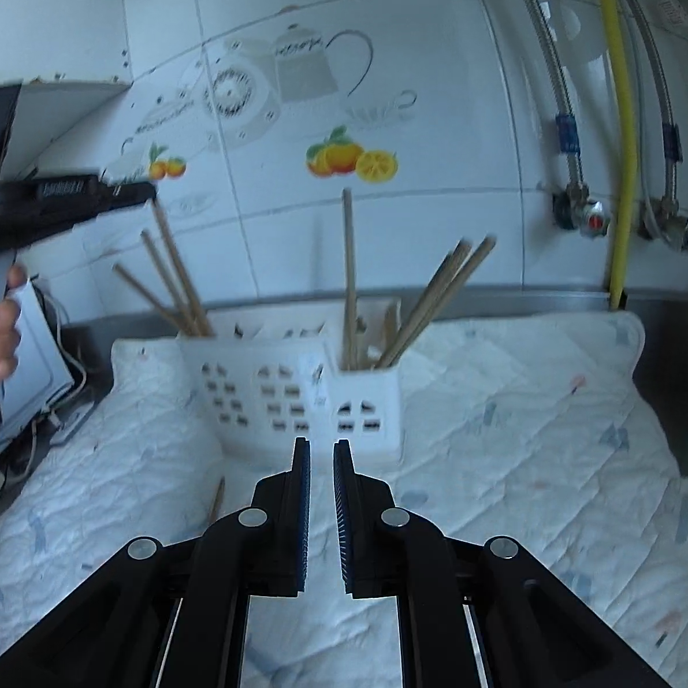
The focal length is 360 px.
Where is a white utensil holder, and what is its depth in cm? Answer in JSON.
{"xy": [271, 378], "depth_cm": 29.0}
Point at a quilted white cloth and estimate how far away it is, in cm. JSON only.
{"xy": [531, 435], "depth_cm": 30.3}
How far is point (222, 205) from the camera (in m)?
0.409
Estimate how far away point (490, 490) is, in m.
0.265
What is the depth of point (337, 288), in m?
0.426
